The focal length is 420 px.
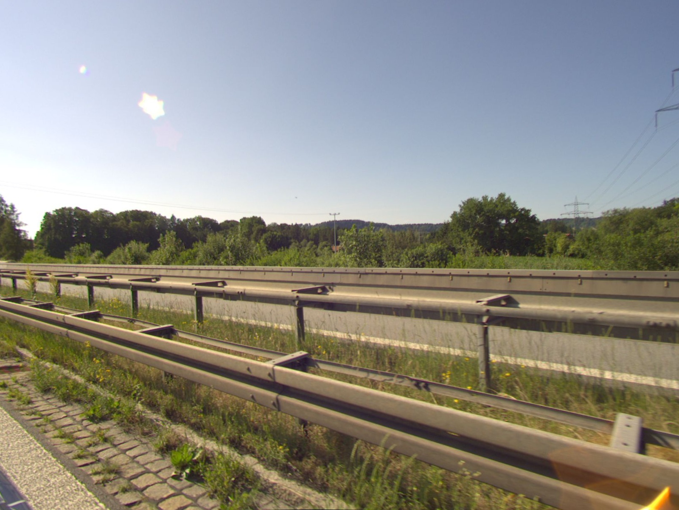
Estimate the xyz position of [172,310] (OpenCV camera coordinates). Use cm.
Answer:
(-368, 117, 912)

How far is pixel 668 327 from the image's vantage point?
2.56 meters

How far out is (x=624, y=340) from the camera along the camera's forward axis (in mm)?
3090

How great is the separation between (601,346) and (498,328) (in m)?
0.69

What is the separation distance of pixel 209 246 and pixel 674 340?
96.6 feet

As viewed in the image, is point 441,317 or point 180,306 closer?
point 441,317

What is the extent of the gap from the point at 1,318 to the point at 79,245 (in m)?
48.4

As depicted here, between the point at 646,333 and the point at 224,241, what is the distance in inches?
1056

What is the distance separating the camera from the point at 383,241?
72.0 ft

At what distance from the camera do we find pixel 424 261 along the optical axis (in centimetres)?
1894

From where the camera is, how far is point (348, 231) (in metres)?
21.2

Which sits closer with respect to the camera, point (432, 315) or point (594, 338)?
point (594, 338)

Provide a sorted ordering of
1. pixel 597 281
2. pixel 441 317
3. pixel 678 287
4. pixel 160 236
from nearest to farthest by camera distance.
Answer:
pixel 441 317
pixel 678 287
pixel 597 281
pixel 160 236

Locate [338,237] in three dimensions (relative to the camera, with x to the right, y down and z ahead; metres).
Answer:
(-0.10, -0.89, 21.82)

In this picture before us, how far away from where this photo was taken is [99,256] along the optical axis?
4485 cm

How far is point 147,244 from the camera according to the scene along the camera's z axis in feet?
132

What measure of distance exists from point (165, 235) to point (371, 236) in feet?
70.2

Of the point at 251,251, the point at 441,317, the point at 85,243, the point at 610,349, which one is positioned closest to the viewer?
the point at 610,349

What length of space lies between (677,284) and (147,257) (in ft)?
133

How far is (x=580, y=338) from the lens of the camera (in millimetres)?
3240

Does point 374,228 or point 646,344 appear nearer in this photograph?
point 646,344

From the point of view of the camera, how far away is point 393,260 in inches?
780

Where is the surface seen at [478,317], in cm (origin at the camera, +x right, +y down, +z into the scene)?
(108, 47, 337)
